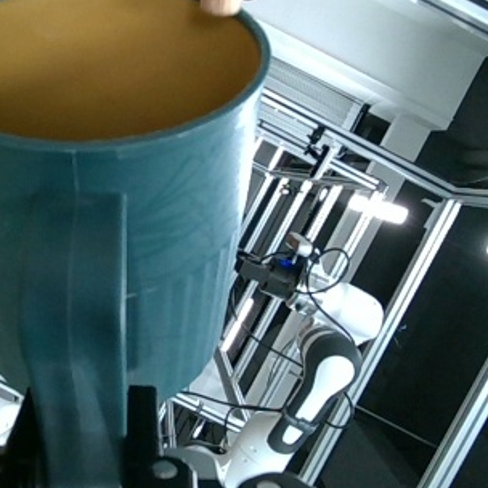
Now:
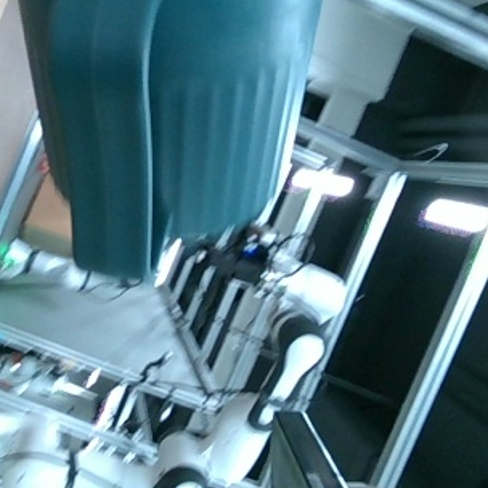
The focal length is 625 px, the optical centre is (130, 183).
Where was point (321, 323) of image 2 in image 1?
[355, 346]
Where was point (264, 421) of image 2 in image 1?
[286, 442]
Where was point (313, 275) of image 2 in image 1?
[350, 293]
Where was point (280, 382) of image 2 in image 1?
[305, 403]
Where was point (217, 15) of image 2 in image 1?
moved
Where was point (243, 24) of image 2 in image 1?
moved
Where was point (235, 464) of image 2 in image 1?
hidden
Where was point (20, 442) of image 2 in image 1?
hidden
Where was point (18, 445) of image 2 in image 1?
hidden
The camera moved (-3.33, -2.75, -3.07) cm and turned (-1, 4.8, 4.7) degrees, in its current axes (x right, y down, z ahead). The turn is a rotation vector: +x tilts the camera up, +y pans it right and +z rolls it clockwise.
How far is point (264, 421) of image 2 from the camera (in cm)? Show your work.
Match in image 1: (286, 442)
Lens distortion: small
Without the rotation = (286, 442) rotated by (1, -4.8, -4.7) degrees = (250, 414)
Shift in x = 250 − 264 = -14 px
Pixels from centre = 250 − 130 = 120 px
Depth = (focal length × move right − pixels from centre × move ahead) ÷ shift = (625 × (-3.33) − 120 × (-3.07)) ÷ (-14) = (-2081.25 − (-368.4)) ÷ (-14) = -1712.85 ÷ (-14) = 122.3 cm
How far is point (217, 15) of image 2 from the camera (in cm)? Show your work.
Match in image 1: it moved, so can't triangulate
Depth by eye ≈ 15.6 cm
